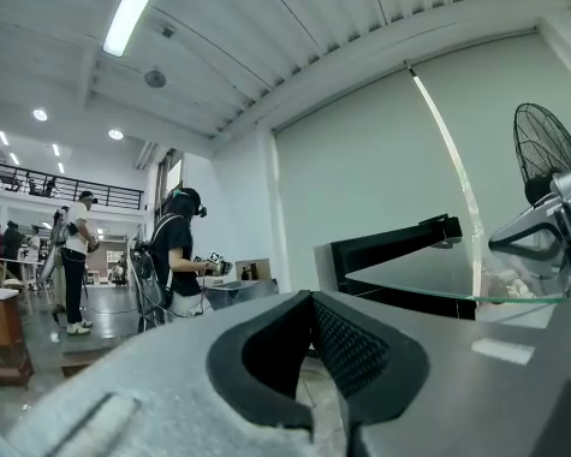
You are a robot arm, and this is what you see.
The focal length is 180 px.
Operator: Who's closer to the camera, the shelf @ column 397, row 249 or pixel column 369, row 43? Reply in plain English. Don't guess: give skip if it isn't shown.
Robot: the shelf @ column 397, row 249
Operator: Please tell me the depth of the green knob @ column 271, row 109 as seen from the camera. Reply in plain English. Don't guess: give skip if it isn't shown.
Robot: skip
